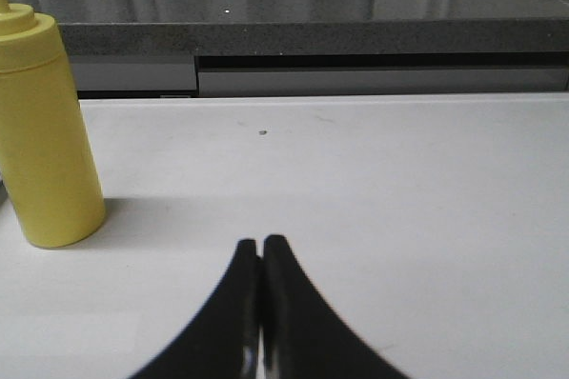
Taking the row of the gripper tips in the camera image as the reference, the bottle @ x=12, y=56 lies above it.
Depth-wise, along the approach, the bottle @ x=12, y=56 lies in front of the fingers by 18.1 centimeters.
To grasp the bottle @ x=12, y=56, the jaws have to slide left.
